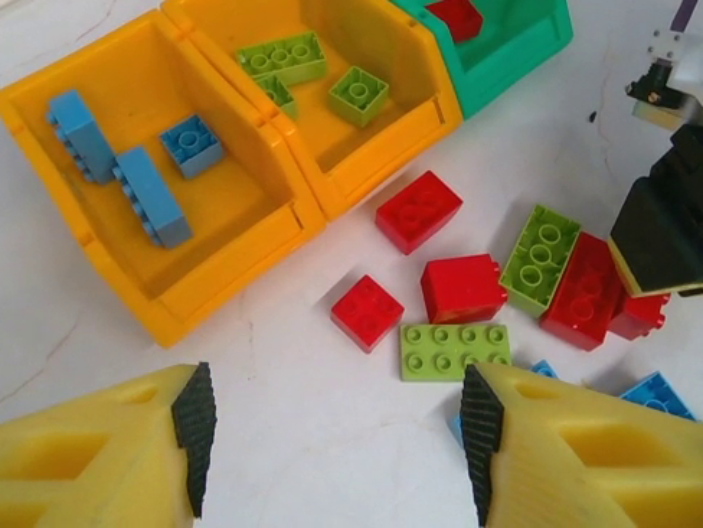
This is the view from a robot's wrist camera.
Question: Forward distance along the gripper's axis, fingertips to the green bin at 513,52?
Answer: Something like 333 mm.

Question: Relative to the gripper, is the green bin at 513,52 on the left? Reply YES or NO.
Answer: NO

